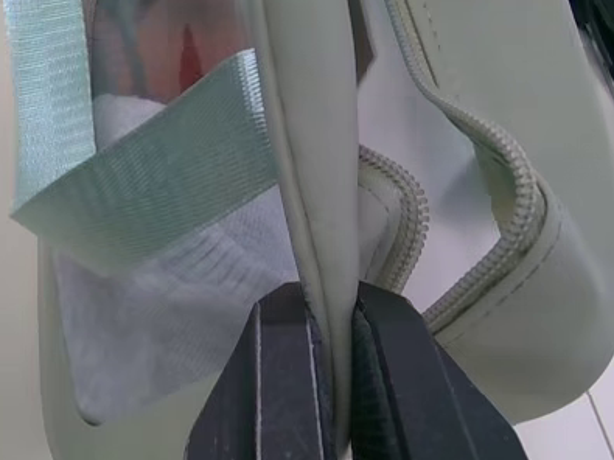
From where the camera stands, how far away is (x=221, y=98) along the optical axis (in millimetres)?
92

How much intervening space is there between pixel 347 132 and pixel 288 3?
2.0cm

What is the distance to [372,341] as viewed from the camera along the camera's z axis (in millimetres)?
73

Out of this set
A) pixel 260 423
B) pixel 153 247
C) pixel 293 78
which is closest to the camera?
pixel 260 423

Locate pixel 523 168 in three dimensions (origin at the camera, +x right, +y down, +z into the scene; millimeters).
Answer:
(33, -9, 99)

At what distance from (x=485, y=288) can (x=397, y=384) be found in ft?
0.112

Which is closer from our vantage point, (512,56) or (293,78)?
(293,78)

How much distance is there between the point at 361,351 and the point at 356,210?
0.86 inches

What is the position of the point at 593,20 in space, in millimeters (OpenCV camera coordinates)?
(188, -138, 429)

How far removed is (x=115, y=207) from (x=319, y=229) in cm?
5.3

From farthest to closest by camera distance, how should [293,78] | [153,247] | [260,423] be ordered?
[153,247] → [293,78] → [260,423]

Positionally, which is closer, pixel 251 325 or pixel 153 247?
pixel 251 325

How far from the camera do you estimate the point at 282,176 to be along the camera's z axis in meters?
0.084

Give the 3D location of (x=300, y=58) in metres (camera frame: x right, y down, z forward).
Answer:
(-0.001, -0.024, 0.087)

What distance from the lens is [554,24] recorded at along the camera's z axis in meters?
0.134

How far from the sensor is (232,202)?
109 millimetres

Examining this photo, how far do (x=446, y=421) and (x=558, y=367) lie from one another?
0.179ft

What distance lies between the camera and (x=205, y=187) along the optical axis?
0.108 m

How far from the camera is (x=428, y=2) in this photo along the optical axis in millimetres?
124

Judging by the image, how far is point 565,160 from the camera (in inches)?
4.62

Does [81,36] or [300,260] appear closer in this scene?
[300,260]

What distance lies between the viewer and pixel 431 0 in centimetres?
12.5
